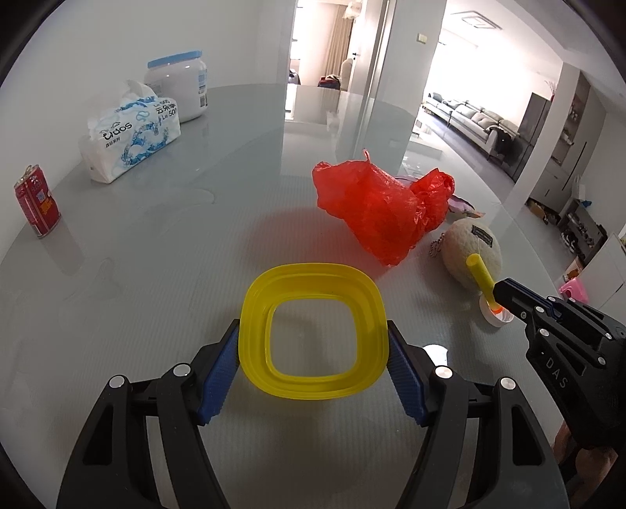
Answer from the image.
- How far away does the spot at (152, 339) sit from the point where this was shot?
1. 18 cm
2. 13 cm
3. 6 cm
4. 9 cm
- 2
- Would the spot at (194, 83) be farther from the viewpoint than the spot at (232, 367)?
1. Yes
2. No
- 1
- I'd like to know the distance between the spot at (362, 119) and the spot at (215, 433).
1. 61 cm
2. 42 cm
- 1
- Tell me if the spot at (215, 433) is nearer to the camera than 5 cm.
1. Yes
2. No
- 2
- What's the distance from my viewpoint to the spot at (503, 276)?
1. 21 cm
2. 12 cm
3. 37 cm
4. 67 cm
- 1
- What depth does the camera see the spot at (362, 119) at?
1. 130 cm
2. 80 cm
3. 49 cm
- 3
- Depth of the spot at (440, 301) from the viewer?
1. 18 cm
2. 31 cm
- 1
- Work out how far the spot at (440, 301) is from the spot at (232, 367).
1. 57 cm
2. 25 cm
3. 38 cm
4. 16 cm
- 4
